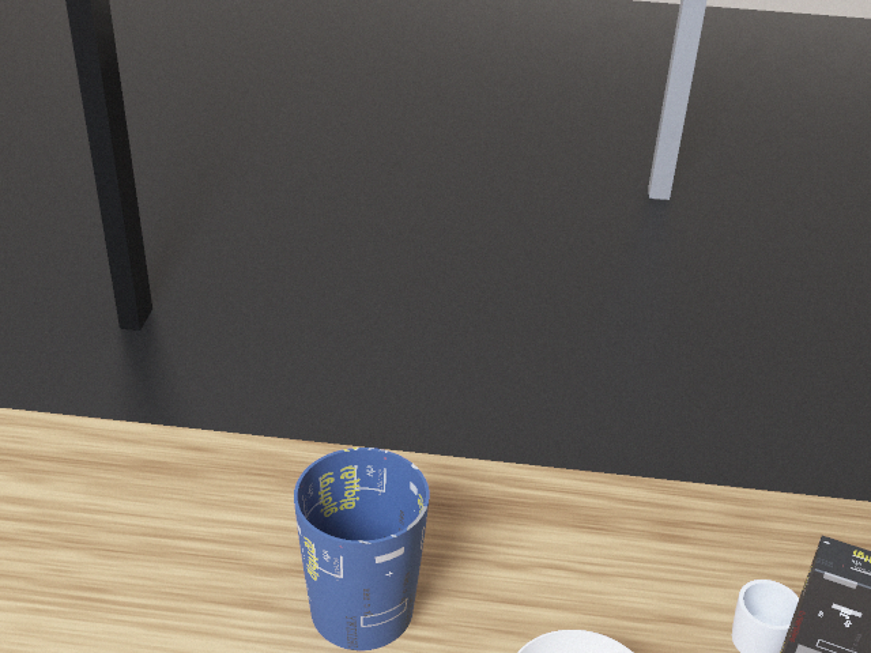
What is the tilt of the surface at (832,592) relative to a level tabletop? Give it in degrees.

90

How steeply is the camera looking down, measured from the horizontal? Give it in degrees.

36

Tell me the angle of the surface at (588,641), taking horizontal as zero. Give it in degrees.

75

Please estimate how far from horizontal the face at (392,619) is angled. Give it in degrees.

85

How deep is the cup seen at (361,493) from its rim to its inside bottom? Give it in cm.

12.2

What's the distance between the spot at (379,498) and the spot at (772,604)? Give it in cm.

32.0

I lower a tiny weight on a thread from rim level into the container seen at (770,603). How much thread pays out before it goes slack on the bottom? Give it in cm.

3.5

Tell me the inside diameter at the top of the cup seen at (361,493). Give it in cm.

9.3

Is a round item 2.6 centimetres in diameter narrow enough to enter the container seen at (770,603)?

Yes.

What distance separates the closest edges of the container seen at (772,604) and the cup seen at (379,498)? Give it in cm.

24.5

